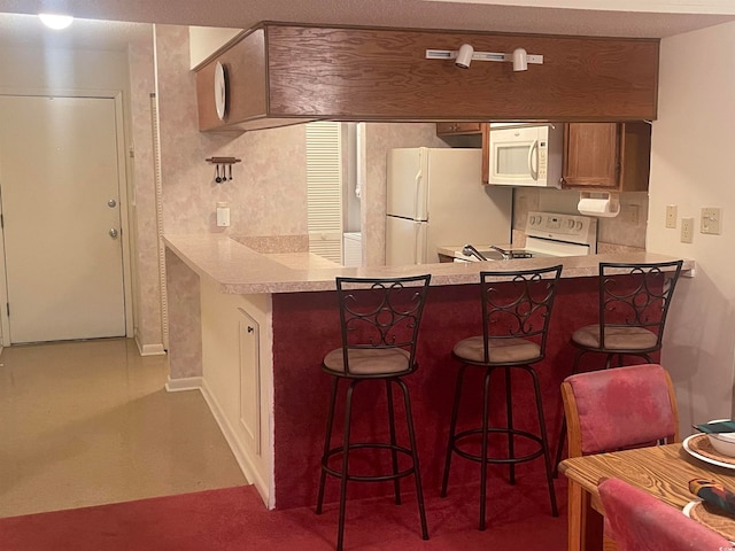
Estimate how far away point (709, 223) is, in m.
3.516
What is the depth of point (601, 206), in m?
4.367
